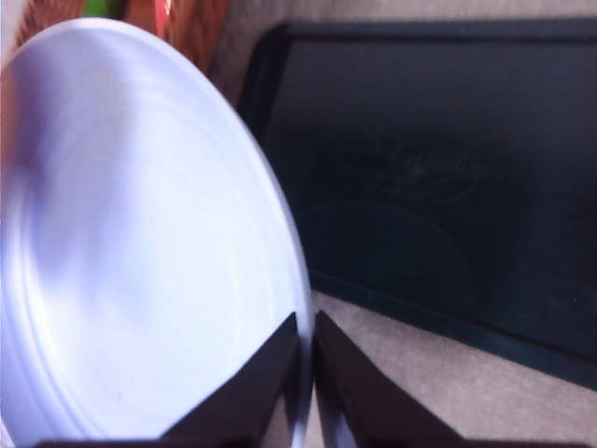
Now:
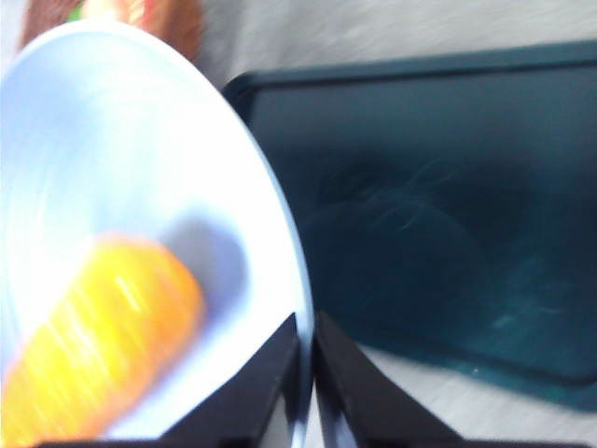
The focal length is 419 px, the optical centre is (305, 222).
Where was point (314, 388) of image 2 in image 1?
on the gripper
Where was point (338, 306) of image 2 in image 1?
[376, 273]
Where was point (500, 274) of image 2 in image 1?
[562, 254]
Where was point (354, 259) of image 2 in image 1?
[398, 225]
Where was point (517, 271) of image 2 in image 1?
[581, 251]
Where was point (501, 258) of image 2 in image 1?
[565, 236]
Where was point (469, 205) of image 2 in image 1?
[534, 179]
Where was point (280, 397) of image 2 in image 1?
on the gripper
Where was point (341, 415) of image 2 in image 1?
on the gripper
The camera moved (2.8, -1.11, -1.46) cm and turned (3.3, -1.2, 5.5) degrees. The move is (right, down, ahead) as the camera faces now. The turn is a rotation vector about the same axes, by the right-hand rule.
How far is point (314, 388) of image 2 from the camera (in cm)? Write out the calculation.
Match in image 1: it moves with the camera, so can't triangulate
Depth ≈ 11.3 cm
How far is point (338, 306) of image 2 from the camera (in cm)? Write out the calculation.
Match in image 1: (376, 273)
Lens distortion: small
Corrected for the turn = (376, 273) rotated by (-3.3, 1.2, -5.5) degrees = (391, 290)
Shift in x = 391 - 338 = 53 px
Pixels from centre = 391 - 305 = 86 px
Depth = (focal length · move right - pixels from centre · move ahead) / shift = (419 · 2.8 - 86 · (-1.46)) / 53 = (1173.2 - (-125.56)) / 53 = 1298.76 / 53 = 24.5 cm
